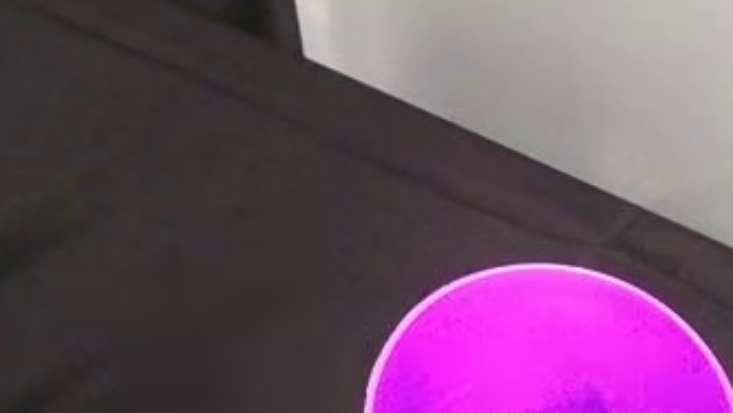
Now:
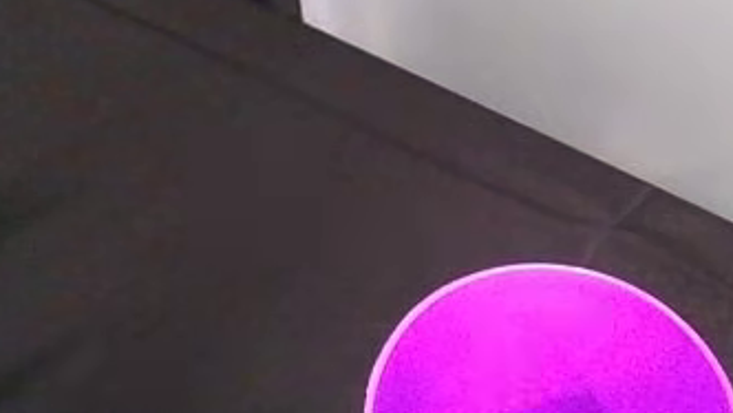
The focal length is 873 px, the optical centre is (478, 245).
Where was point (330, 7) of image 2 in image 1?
[330, 42]
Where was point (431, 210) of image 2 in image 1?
[429, 233]
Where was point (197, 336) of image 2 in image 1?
[211, 354]
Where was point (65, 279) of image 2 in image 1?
[86, 303]
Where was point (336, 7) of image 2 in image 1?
[336, 42]
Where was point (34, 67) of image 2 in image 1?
[51, 104]
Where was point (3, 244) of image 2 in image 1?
[27, 271]
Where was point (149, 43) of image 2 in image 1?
[159, 80]
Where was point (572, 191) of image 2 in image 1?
[562, 212]
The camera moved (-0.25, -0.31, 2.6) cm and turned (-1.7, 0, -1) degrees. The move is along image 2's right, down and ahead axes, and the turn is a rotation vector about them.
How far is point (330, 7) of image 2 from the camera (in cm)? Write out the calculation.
Match in image 1: (330, 42)
Lens distortion: small
Without the rotation = (330, 42) rotated by (1.7, 0, 1) degrees = (333, 12)
Shift in y = 12 - 7 = 5 px, too small to triangulate
Depth by eye ≈ 96.3 cm
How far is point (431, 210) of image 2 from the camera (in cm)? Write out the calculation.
Match in image 1: (429, 233)
Lens distortion: small
Without the rotation = (429, 233) rotated by (1.7, 0, 1) degrees = (429, 206)
Shift in y = 206 - 210 = -4 px, too small to triangulate
Depth by eye ≈ 41.9 cm
